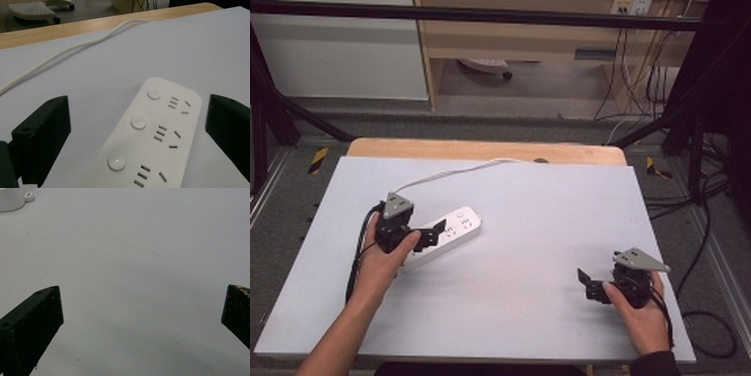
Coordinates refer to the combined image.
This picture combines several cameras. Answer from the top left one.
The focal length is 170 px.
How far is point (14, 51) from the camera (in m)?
0.268
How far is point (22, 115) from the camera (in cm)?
19.2
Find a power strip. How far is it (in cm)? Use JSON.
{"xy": [149, 133], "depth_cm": 15.3}
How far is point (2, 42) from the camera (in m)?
0.313
